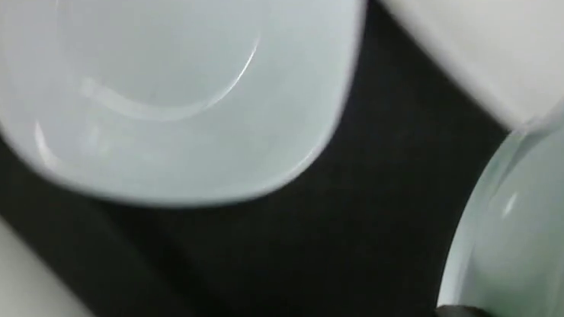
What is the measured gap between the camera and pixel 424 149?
0.28 meters

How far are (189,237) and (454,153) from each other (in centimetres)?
11.2

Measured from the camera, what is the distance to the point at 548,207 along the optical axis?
113 millimetres

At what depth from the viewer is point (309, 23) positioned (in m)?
0.25

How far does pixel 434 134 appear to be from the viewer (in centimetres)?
28.5

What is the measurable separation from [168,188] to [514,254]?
5.95 inches

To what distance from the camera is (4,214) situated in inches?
8.86

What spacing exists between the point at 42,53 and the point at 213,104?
0.06 meters

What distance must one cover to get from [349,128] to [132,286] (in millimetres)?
106

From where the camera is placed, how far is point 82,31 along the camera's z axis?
23.1 centimetres

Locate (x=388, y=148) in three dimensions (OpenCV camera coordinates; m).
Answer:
(0.043, -0.004, 0.282)

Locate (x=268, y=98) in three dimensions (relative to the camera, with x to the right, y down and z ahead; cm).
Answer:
(-0.5, -2.2, 25.2)

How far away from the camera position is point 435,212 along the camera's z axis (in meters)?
0.29

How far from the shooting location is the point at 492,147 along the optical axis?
28.8 centimetres

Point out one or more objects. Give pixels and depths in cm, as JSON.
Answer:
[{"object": "small greyish-white dish", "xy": [555, 224], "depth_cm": 10.8}]
